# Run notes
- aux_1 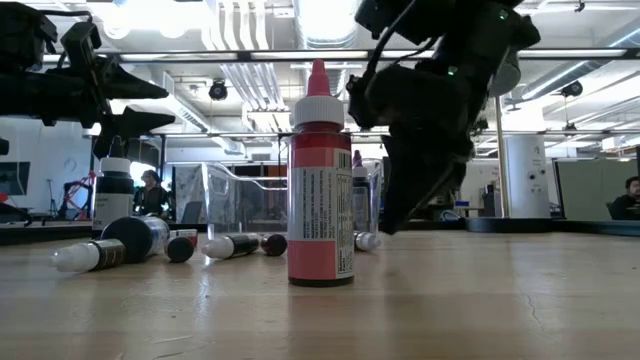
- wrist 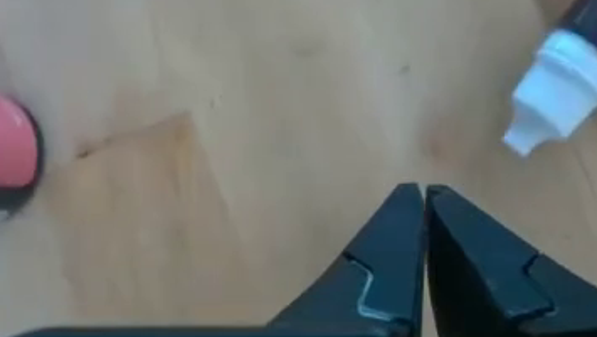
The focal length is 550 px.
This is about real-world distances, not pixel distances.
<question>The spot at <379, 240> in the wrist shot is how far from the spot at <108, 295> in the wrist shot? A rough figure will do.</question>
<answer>0.09 metres</answer>
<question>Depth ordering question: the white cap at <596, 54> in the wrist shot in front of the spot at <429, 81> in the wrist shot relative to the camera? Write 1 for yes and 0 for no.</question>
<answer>1</answer>
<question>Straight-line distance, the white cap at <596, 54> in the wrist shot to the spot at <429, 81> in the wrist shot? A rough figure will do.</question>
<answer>0.04 metres</answer>
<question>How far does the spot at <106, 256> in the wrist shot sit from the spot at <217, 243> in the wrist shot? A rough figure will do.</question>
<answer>0.03 metres</answer>
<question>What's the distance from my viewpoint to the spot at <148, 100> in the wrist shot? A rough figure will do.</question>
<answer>0.15 metres</answer>
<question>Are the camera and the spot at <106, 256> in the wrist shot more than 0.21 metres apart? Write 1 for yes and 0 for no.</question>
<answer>0</answer>
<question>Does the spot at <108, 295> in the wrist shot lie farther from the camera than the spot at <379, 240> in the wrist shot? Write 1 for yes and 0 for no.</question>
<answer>1</answer>
